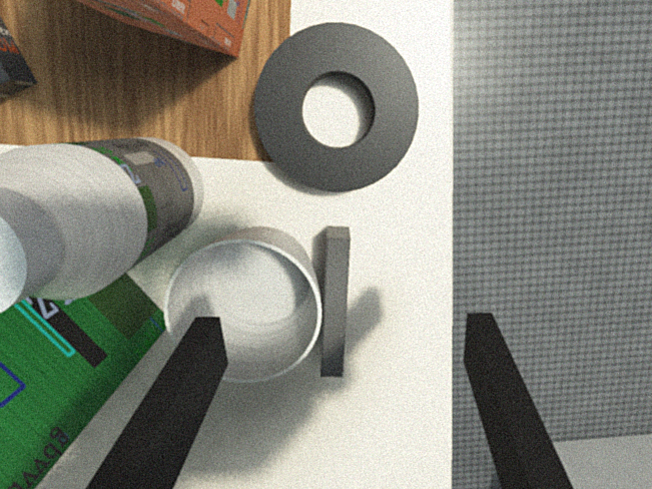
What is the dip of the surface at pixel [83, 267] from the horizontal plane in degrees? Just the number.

62

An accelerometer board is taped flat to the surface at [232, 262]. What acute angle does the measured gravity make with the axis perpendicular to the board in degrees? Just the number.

0

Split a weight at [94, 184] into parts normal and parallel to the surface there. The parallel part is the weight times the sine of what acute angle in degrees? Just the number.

62

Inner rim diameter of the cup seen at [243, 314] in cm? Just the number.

5.9

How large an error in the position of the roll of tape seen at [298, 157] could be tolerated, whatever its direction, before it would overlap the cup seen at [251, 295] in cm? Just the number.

2.5

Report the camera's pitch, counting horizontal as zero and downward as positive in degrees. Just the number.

74

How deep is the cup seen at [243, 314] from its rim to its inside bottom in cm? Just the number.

4.2

